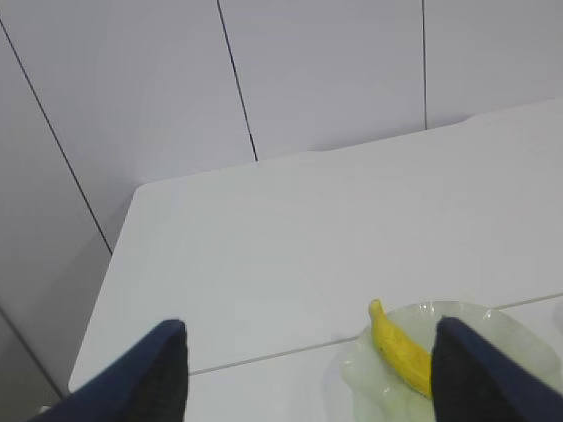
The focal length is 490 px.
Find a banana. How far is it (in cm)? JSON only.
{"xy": [404, 355], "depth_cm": 54.8}
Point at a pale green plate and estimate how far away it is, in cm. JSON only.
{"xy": [391, 410], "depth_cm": 53.5}
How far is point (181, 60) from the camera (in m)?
1.006
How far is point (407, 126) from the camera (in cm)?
114.1
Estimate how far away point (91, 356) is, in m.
0.701
